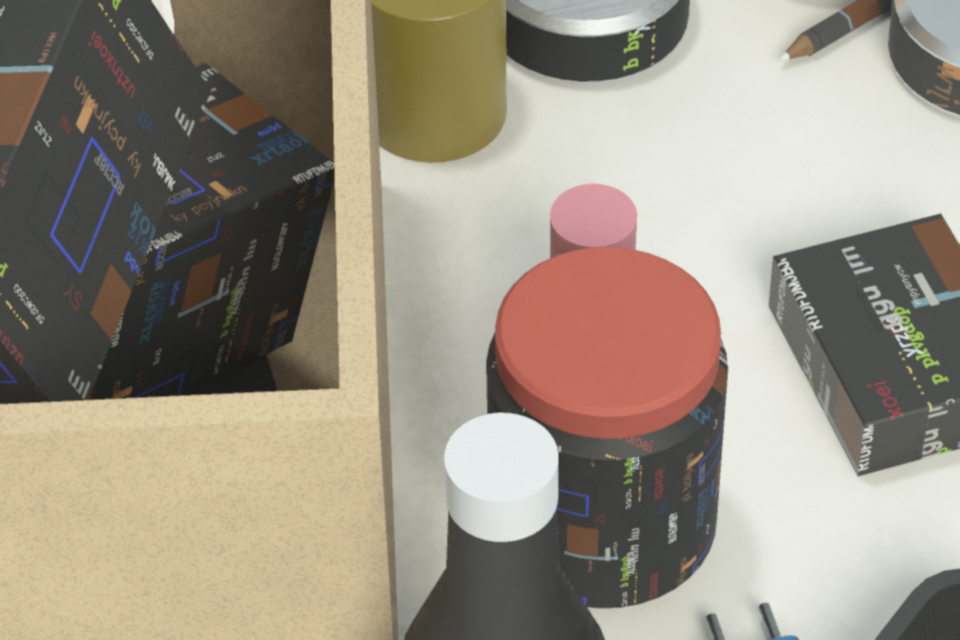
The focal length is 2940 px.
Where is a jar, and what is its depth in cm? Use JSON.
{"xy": [619, 413], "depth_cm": 94.3}
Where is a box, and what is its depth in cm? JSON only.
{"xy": [878, 337], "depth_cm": 106.5}
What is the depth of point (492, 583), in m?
0.791
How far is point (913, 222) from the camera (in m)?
1.102
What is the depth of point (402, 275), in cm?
112.9
